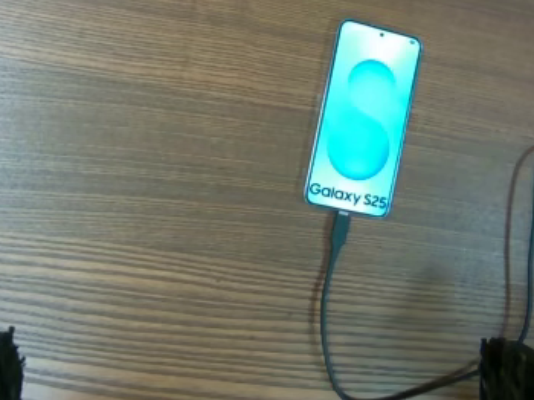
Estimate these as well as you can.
the phone located at [366, 104] end-to-end length: 14 centimetres
depth of the phone located at [366, 104]: 39 centimetres
the phone located at [366, 104] grasp width: 7 centimetres
